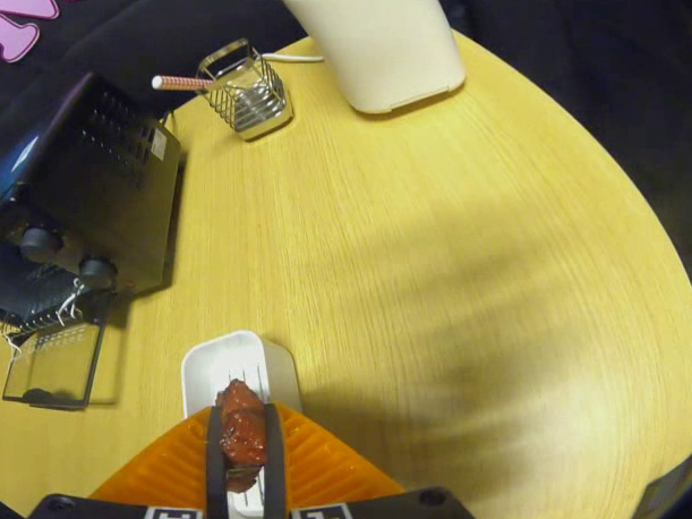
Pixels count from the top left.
closer: the white pop-up toaster at (372, 25) or the spot at pixel (151, 215) ... the white pop-up toaster at (372, 25)
the white rectangular dish at (220, 362) z distance from camera ... 247 millimeters
the spot at pixel (325, 27) depth from viewpoint ... 244 millimeters
the white rectangular dish at (220, 362) / the white pop-up toaster at (372, 25) distance ... 323 millimeters
point-to-point distance the black toaster oven at (82, 201)–the wooden table at (432, 291) ... 302 millimeters
farther one between the spot at pixel (179, 304) and the wooden table at (432, 291) ... the spot at pixel (179, 304)
